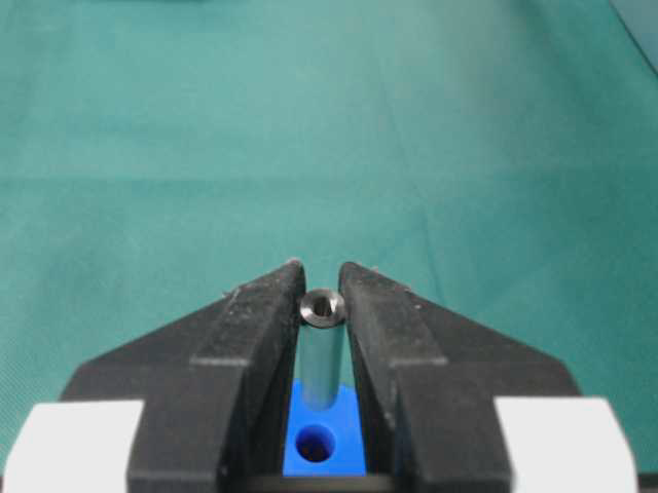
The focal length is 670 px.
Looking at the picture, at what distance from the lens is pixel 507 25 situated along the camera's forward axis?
1.608ft

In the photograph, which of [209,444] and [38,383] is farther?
[38,383]

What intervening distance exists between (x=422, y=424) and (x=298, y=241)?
0.887 ft

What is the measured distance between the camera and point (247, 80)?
16.31 inches

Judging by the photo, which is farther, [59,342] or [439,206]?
[439,206]

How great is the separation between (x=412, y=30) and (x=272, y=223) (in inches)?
8.30

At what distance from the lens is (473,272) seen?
0.341m

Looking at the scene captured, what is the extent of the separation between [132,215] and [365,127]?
148 mm

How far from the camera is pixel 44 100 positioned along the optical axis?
382 mm

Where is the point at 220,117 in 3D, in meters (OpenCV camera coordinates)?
(-0.061, -0.081, 0.390)

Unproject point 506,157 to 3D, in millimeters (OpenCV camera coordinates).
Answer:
(108, -59, 398)

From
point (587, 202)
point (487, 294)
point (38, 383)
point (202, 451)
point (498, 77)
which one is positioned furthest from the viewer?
point (498, 77)

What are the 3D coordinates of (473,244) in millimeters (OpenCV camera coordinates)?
(78, -6, 352)

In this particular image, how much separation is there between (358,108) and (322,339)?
0.280 metres

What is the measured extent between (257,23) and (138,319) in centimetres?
24.6

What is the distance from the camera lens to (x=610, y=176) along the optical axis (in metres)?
0.399

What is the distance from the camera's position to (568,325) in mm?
327

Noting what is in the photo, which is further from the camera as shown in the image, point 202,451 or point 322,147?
point 322,147

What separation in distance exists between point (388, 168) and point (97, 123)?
0.544ft

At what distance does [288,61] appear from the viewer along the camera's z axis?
0.432 metres

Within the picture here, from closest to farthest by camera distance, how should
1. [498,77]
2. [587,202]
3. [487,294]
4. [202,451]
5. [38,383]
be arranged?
[202,451]
[38,383]
[487,294]
[587,202]
[498,77]

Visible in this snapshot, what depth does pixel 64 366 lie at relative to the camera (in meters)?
0.282

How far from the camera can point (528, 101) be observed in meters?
0.435
